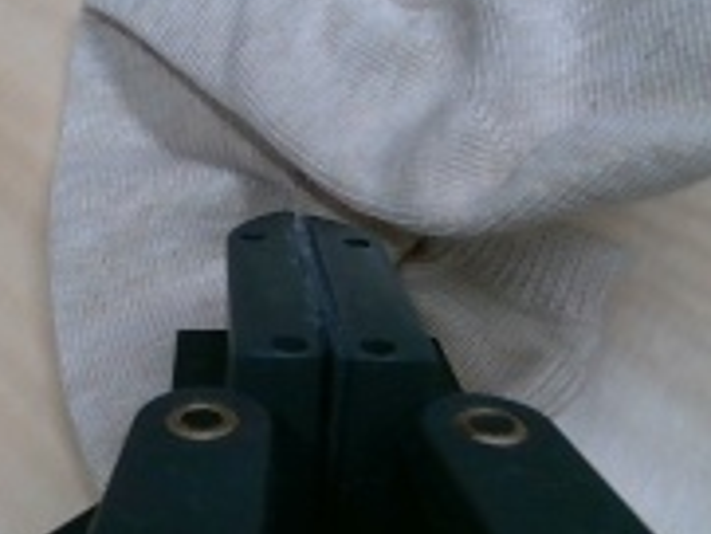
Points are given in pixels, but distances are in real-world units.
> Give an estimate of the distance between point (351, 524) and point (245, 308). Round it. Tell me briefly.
It comes to 2 cm.
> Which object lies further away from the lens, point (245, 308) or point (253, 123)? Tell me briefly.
Point (253, 123).
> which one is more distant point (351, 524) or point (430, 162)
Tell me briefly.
Point (430, 162).
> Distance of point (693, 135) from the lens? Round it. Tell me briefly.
It's 12 cm away.
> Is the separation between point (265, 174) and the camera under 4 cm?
No.
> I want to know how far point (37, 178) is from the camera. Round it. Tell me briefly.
It's 12 cm away.
